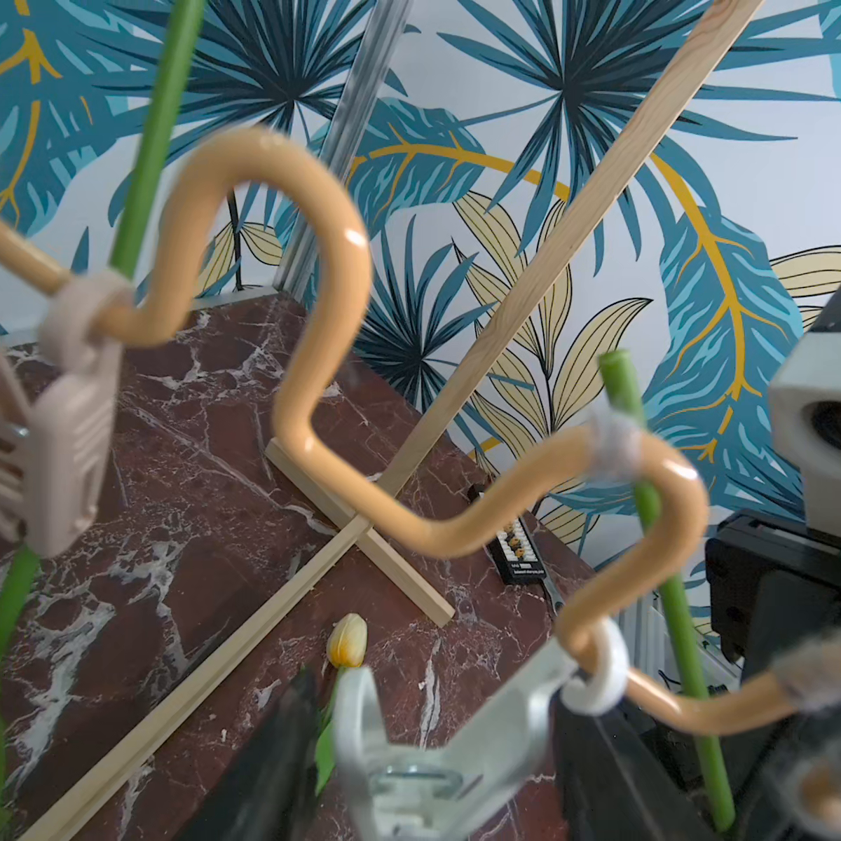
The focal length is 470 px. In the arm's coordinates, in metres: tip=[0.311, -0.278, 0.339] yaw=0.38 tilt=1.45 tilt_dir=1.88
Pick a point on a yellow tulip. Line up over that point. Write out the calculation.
Yellow tulip: at (348, 638)
Spot straight below the gripper: (438, 685)
Offset right in the image ≈ 0.081 m, ignoring height (the point only appears left of the landing spot because of the viewpoint)
Offset up in the image ≈ 0.190 m
Image right, in the arm's axes = (cos(yaw), sin(yaw)) = (cos(0.38), sin(0.38)) = (0.929, 0.371)
Image up, in the arm's axes = (-sin(yaw), cos(yaw)) = (-0.371, 0.929)
Move = offset right × image right + offset up × image up = 0.081 × (0.929, 0.371) + 0.190 × (-0.371, 0.929) = (0.005, 0.207) m
Target = tip + move = (0.311, -0.278) + (0.005, 0.207) = (0.316, -0.071) m
Distance to move = √(0.005² + 0.207²) = 0.207 m
Already lined up (within 0.02 m)? 0.207 ≥ 0.02, so no
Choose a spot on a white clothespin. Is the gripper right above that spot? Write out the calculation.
White clothespin: at (455, 783)
Spot straight below the gripper: (438, 685)
Offset right in the image ≈ 0.008 m
Offset up in the image ≈ -0.013 m
Image right, in the arm's axes = (cos(yaw), sin(yaw)) = (cos(0.38), sin(0.38)) = (0.929, 0.371)
Image up, in the arm's axes = (-sin(yaw), cos(yaw)) = (-0.371, 0.929)
Move = offset right × image right + offset up × image up = 0.008 × (0.929, 0.371) + (-0.013) × (-0.371, 0.929) = (0.012, -0.009) m
Target = tip + move = (0.311, -0.278) + (0.012, -0.009) = (0.323, -0.287) m
Distance to move = √(0.012² + (-0.009)²) = 0.015 m
Lined up (within 0.02 m)? 0.015 < 0.02, so yes
